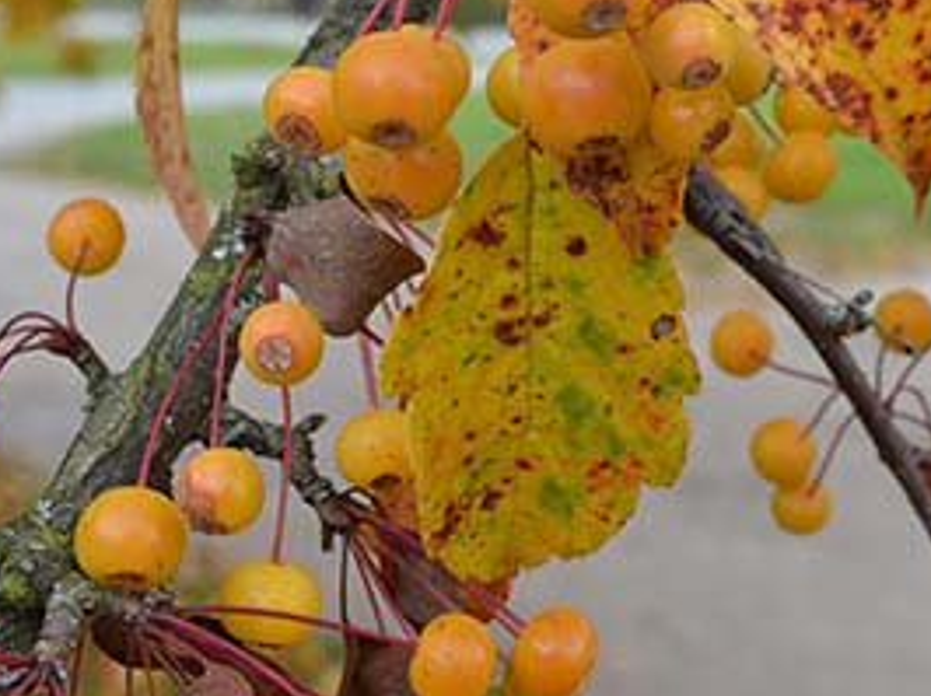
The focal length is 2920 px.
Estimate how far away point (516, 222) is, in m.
0.255
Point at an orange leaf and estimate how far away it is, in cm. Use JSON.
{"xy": [169, 54], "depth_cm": 29.7}
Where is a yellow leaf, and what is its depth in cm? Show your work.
Pixel: (537, 372)
Endpoints: (526, 564), (547, 159)
Span in the image = √((547 − 526)² + (564 − 159)²) = 406 px
Actual span ≈ 3.6 cm
Distance = focal length × actual span / span in the image = 2920 × 3.6 / 406 = 25.9 cm
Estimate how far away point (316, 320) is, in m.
0.257
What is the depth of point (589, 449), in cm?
26.0
